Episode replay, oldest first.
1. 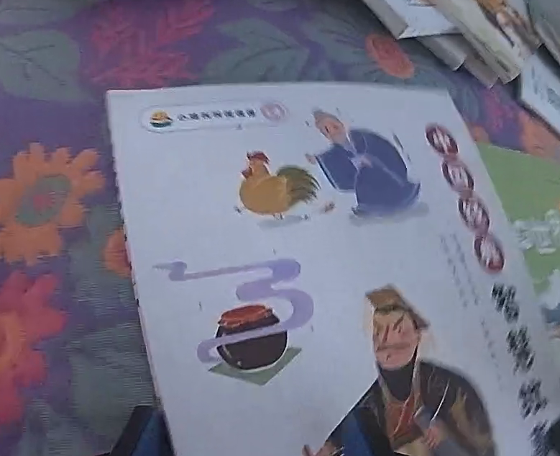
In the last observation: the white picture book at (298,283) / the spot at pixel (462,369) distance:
7.0 cm
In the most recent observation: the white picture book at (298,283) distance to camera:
14.4 cm
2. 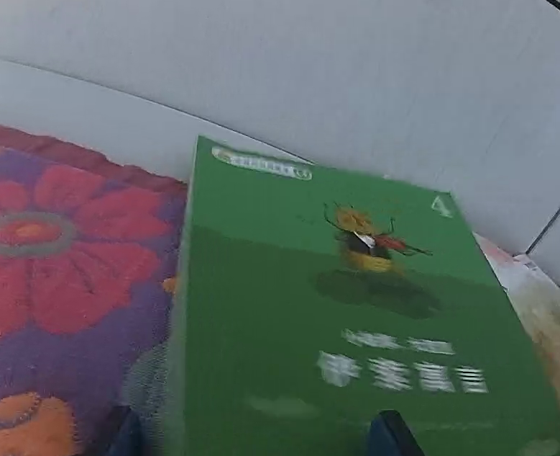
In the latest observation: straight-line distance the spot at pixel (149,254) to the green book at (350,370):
8.7 cm
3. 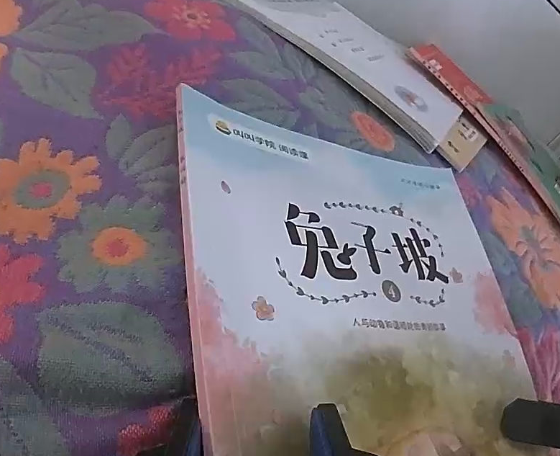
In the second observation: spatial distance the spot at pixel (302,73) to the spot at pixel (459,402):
20.9 cm
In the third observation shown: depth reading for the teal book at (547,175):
41.5 cm
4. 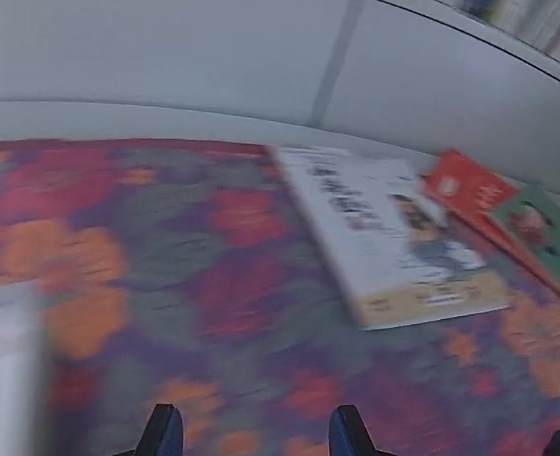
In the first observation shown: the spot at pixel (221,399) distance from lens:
12.0 cm
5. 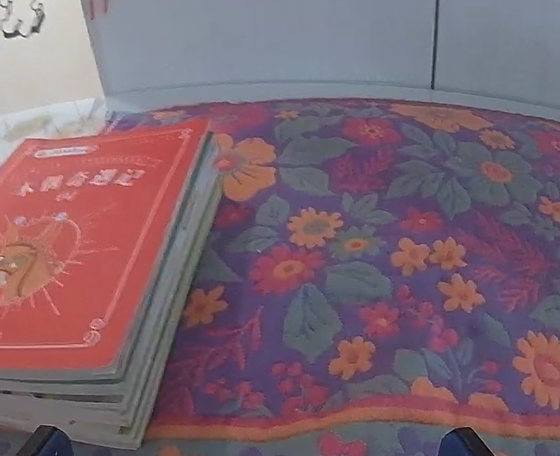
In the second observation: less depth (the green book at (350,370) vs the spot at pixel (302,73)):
The green book at (350,370)
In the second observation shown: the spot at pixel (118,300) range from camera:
14.1 cm
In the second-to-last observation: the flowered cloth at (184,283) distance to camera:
28.9 cm
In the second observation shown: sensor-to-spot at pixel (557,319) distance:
22.4 cm
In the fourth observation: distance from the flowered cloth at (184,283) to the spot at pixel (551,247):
41.9 cm
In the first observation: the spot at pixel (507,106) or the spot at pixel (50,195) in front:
The spot at pixel (50,195)
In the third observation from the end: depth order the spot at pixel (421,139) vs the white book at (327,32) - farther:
The white book at (327,32)
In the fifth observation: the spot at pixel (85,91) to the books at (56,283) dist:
253.8 cm
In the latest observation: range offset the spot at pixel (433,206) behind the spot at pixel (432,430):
15.1 cm
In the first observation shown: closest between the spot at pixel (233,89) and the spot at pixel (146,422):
The spot at pixel (146,422)
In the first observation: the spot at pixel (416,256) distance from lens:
16.3 cm
